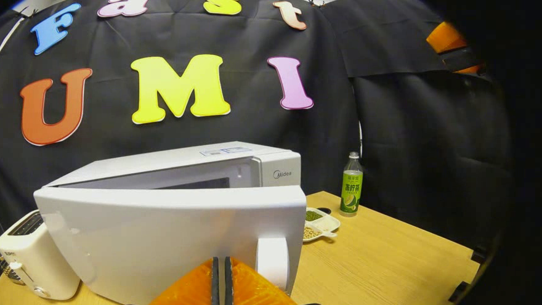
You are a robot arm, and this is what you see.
Between the spot at (290, 240) and the spot at (236, 289), what's the distance, in centimetres? No need to be exact. Don't use digits.

six centimetres

How far away from the viewer does the spot at (173, 132) sit, in centimetres? No need to be exact. Don't use digits.

fifty-seven centimetres

Tell me if the spot at (233, 276) is farther away than the spot at (306, 102).

no

Tell me how far it is between the spot at (306, 102) and the spot at (173, 132). Use centimetres. No need to be exact. Don't use digits.

fifty-six centimetres

